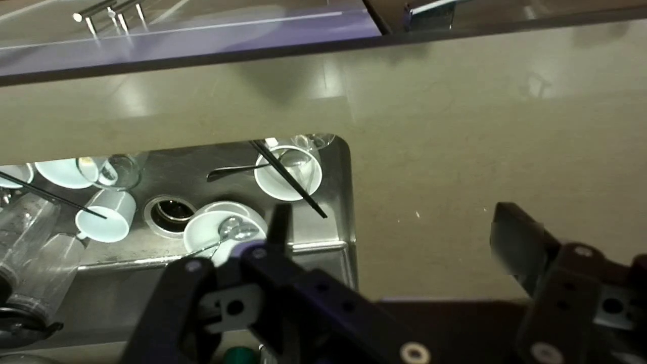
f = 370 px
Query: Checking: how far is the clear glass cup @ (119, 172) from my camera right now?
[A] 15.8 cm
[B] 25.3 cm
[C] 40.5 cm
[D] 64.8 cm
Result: [D] 64.8 cm
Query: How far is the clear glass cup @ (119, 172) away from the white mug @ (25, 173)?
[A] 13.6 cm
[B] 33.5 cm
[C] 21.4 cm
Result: [A] 13.6 cm
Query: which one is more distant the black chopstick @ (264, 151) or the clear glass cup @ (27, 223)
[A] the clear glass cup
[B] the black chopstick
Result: [A] the clear glass cup
